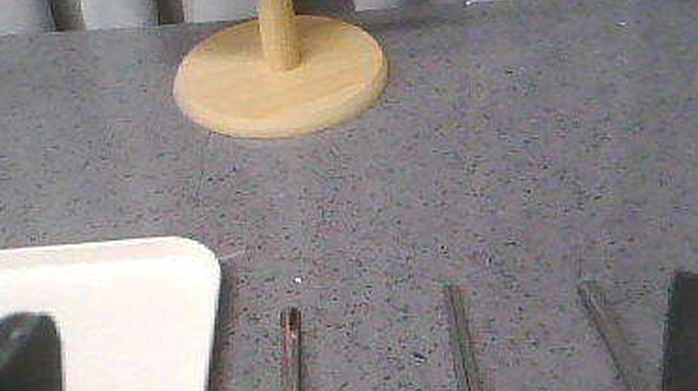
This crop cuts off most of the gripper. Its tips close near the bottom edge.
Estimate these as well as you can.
distance left right from fingers to the fork-like handle?
1. right 4 cm
2. left 4 cm
Answer: 2.
What's the camera's distance to the fork-like handle?
1. 89 cm
2. 45 cm
Answer: 2.
